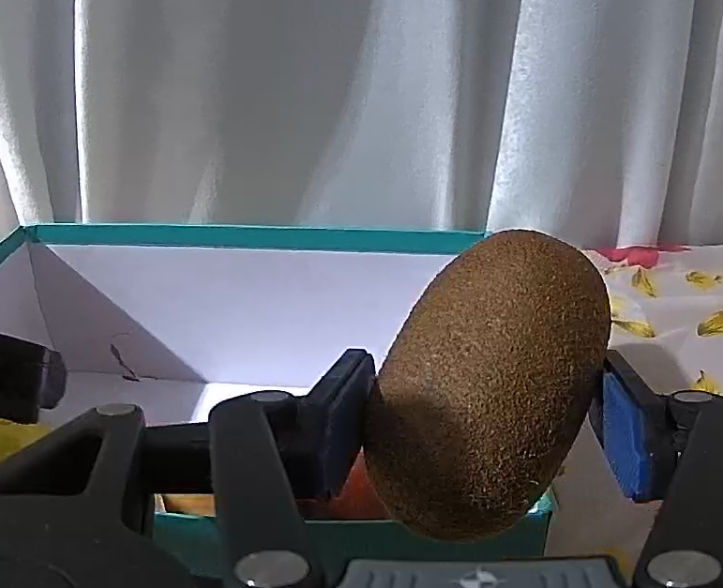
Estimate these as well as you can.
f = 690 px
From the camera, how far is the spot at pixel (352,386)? About 4.8 inches
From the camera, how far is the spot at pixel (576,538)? About 12.6 inches
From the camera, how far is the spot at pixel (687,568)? About 2.2 inches
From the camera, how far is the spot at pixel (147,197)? About 21.9 inches
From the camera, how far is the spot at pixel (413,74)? About 20.5 inches
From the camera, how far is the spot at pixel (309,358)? About 16.7 inches
